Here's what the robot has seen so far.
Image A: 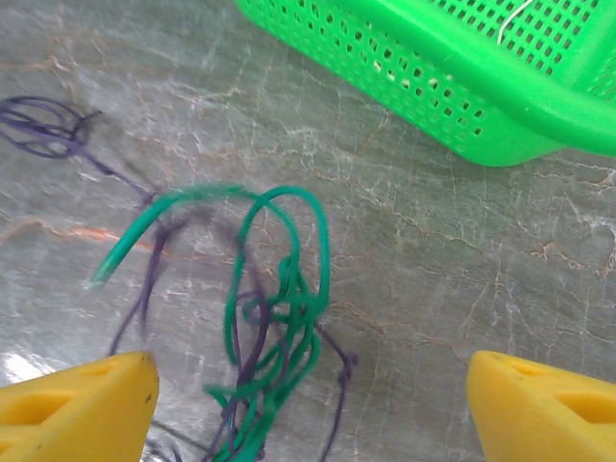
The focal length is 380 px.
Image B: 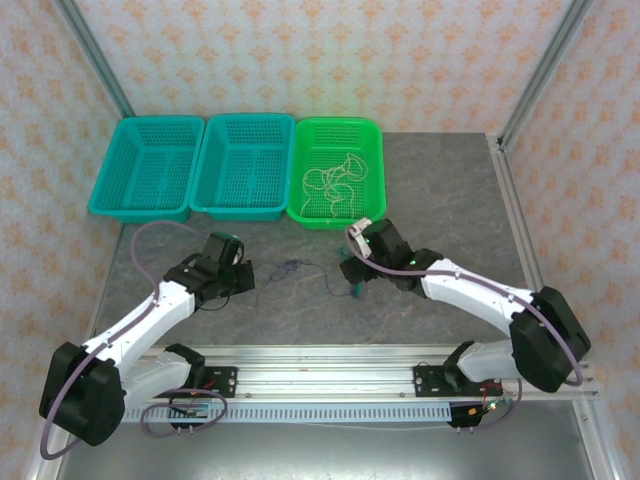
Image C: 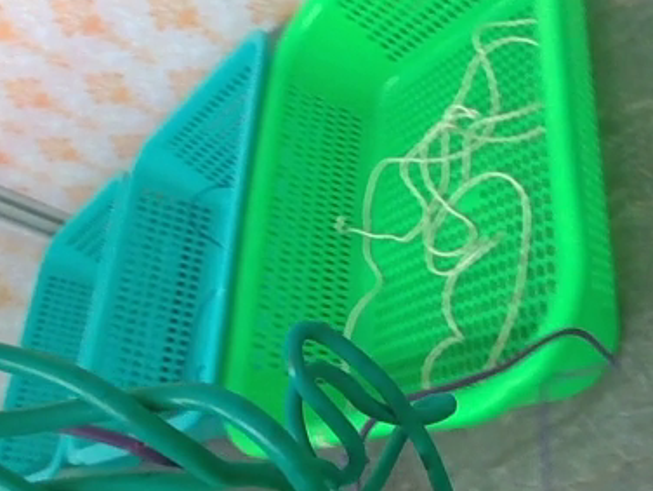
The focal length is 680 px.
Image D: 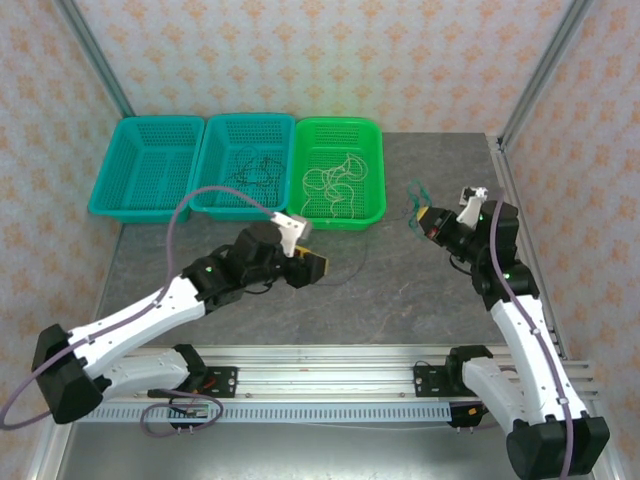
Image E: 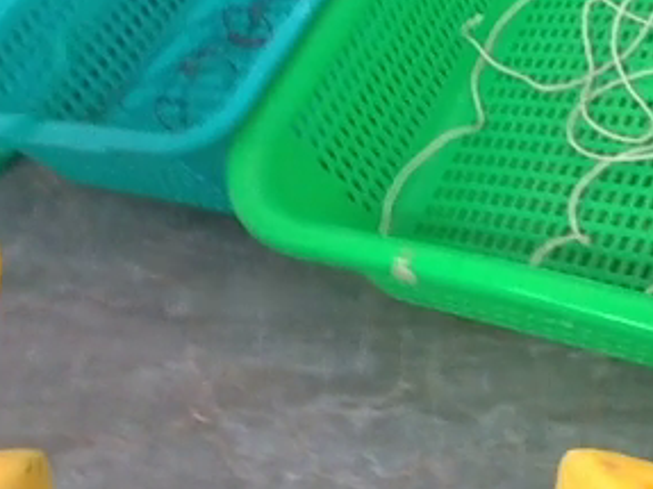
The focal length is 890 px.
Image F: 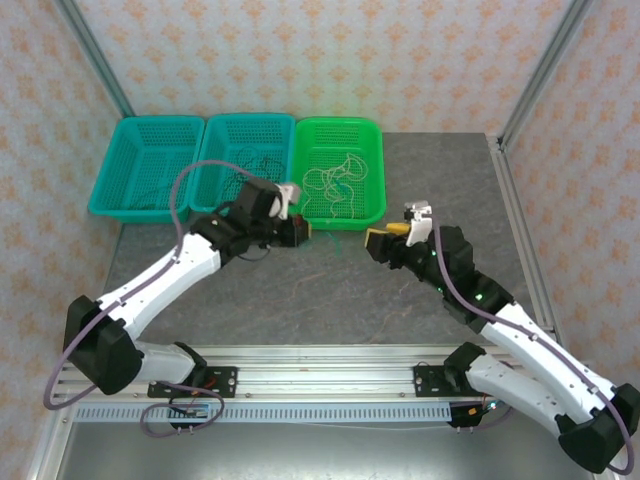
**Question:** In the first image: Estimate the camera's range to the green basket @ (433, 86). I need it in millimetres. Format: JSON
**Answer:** {"value_mm": 150}

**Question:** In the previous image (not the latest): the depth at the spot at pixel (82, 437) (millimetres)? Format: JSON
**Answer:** {"value_mm": 455}

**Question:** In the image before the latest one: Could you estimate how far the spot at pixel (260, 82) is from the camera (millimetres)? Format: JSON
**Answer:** {"value_mm": 389}

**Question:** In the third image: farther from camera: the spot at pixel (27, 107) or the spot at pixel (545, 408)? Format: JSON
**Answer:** {"value": "spot at pixel (27, 107)"}

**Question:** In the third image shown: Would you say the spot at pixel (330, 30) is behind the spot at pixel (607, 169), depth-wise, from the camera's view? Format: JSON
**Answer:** {"value": true}

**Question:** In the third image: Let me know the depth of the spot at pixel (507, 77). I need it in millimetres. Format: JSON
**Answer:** {"value_mm": 477}

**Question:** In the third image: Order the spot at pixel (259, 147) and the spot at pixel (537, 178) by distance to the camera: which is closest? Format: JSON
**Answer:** {"value": "spot at pixel (537, 178)"}

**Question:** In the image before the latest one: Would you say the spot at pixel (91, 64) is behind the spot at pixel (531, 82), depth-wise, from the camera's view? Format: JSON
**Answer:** {"value": true}

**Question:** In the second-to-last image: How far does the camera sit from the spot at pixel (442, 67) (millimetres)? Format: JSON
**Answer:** {"value_mm": 476}

